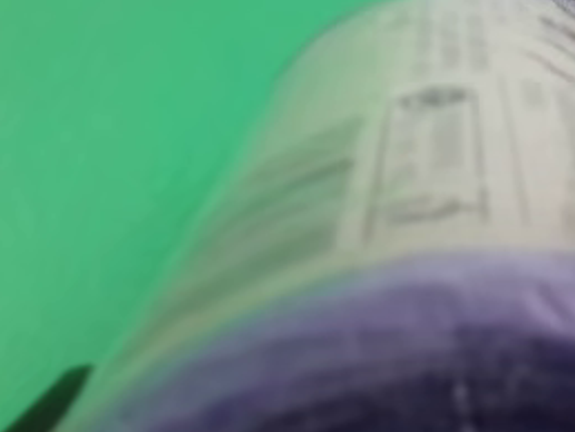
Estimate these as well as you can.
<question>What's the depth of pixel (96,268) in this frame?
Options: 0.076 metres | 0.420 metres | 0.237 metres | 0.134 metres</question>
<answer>0.420 metres</answer>
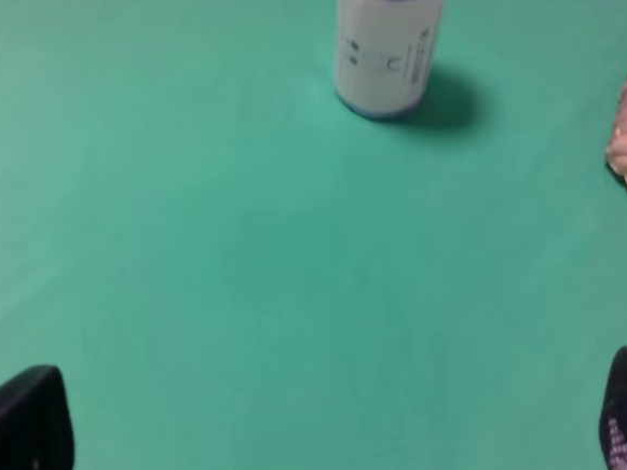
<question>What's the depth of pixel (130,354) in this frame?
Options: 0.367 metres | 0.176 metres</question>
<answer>0.367 metres</answer>
